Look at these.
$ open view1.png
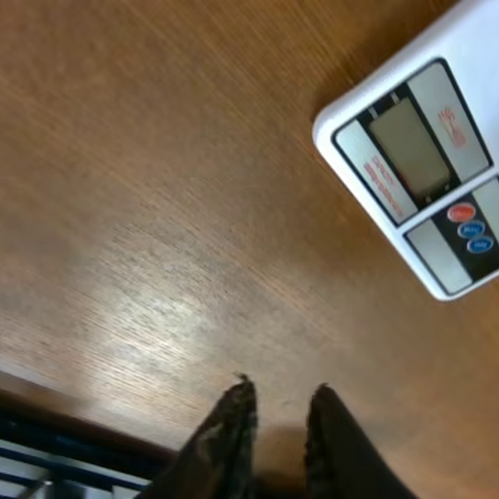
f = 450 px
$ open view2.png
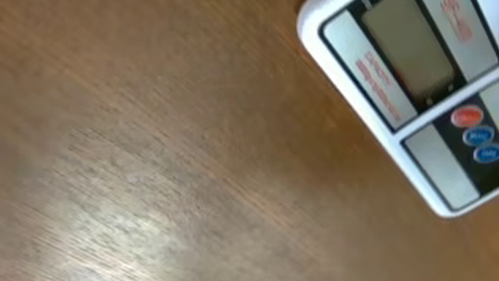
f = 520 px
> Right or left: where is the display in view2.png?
Right.
